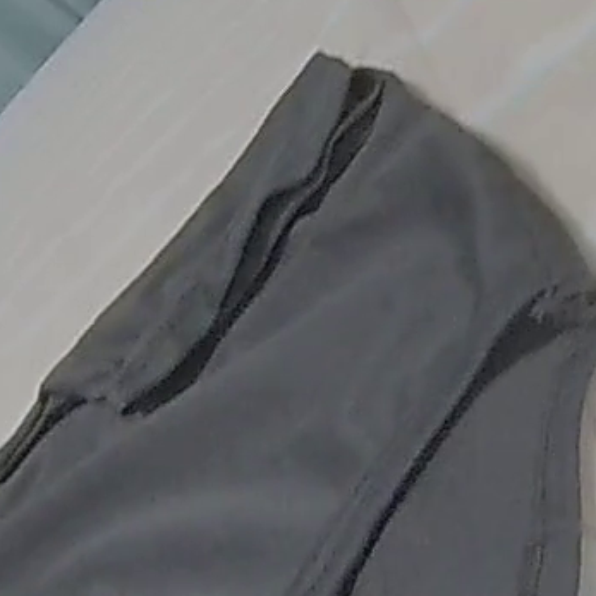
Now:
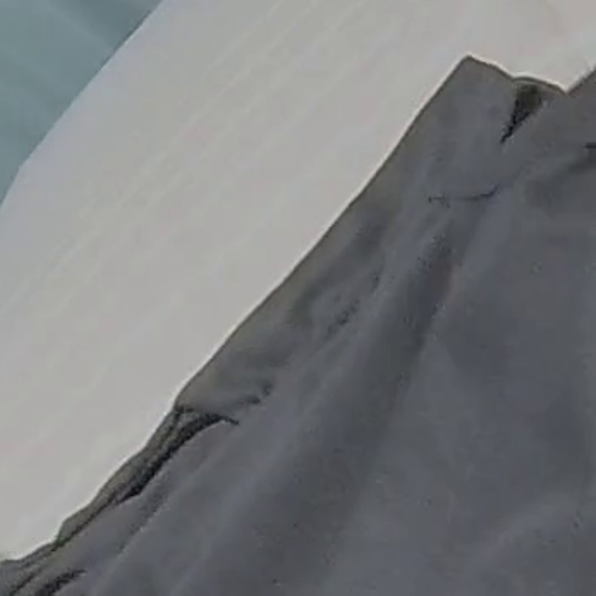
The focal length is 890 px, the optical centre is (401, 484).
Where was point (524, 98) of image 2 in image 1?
[360, 87]
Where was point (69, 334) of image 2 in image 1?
out of view
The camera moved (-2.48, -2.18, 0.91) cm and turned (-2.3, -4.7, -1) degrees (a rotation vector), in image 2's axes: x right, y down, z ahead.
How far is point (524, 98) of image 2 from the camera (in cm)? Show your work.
Same point in image 1: (360, 87)
Lens distortion: too large to triangulate
Estimated depth ≈ 24.8 cm
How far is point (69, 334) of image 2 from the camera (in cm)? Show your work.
Same point in image 1: out of view, so can't triangulate
Estimated depth ≈ 57.1 cm
